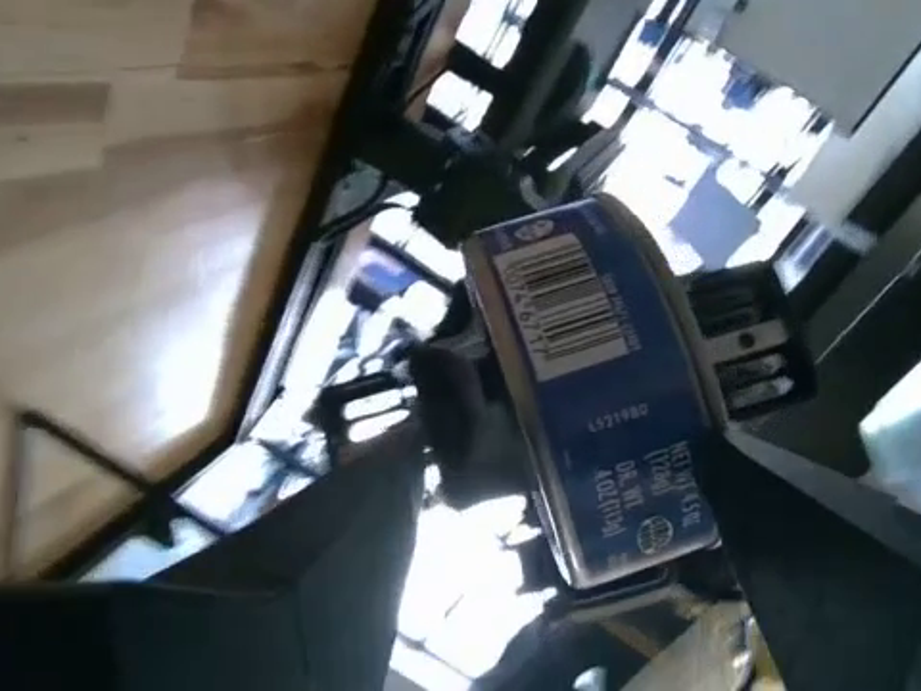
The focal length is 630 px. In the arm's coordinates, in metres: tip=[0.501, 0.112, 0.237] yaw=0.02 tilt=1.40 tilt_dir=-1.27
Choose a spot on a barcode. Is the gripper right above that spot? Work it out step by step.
Barcode: at (555, 290)
Where the gripper would land: (577, 452)
Error right in the picture ≈ 0.022 m (as if seen from straight overhead; perspective puts the point's pixel left of the landing spot)
Error up in the picture ≈ -0.001 m
Picture right, in the arm's axes = (cos(yaw), sin(yaw)) = (cos(0.02), sin(0.02)) = (1.000, 0.020)
Picture up, in the arm's axes = (-sin(yaw), cos(yaw)) = (-0.020, 1.000)
Move = error right × picture right + error up × picture up = 0.022 × (1.000, 0.020) + (-0.001) × (-0.020, 1.000) = (0.022, -0.001) m
New position = tip + move = (0.501, 0.112) + (0.022, -0.001) = (0.523, 0.111) m
Length of the move = √(0.022² + (-0.001)²) = 0.022 m
Lined up (within 0.02 m)? 0.022 ≥ 0.02, so no
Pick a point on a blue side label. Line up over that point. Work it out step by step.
Blue side label: at (624, 419)
Where the gripper would land: (577, 452)
Error right in the picture ≈ 0.009 m
Error up in the picture ≈ 0.004 m
Picture right, in the arm's axes = (cos(yaw), sin(yaw)) = (cos(0.02), sin(0.02)) = (1.000, 0.020)
Picture up, in the arm's axes = (-sin(yaw), cos(yaw)) = (-0.020, 1.000)
Move = error right × picture right + error up × picture up = 0.009 × (1.000, 0.020) + 0.004 × (-0.020, 1.000) = (0.009, 0.004) m
New position = tip + move = (0.501, 0.112) + (0.009, 0.004) = (0.510, 0.116) m
Length of the move = √(0.009² + 0.004²) = 0.010 m
Lined up before the move (within 0.02 m)? 0.010 < 0.02, so yes
